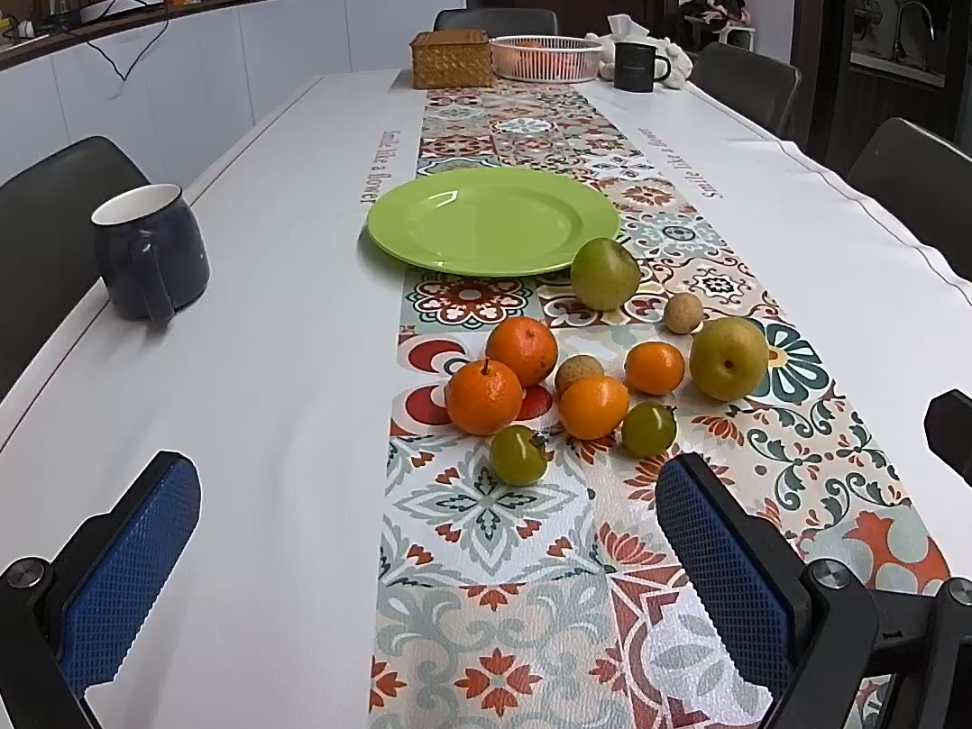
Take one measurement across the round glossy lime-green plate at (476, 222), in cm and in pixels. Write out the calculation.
Physical span ≈ 21.4 cm
Edge pixels: (367, 221), (618, 221)
Apparent span = 618 − 367 = 251 px
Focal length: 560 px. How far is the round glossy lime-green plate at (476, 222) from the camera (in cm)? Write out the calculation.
Depth = focal length × physical span / apparent span = 560 × 21.4 / 251 = 47.7 cm
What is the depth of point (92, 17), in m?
1.151
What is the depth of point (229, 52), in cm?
180.7
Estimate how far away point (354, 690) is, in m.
0.173
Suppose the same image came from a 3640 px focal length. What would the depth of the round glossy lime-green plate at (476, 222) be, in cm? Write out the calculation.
Depth = focal length × physical span / apparent span = 3640 × 21.4 / 251 = 310.3 cm
